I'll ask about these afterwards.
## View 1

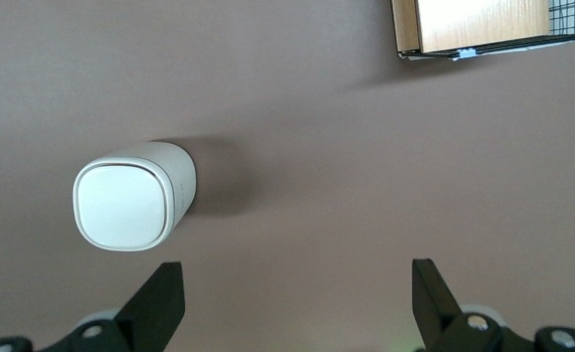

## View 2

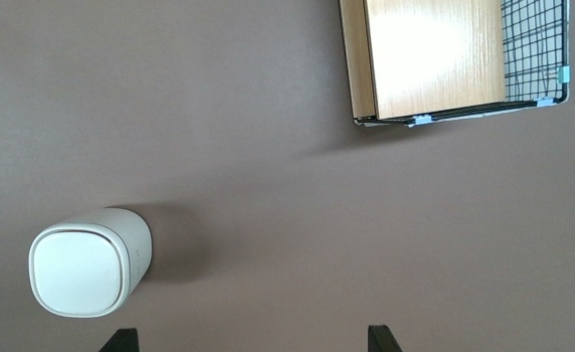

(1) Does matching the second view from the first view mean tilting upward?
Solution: Yes
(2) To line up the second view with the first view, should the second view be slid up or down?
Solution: Up
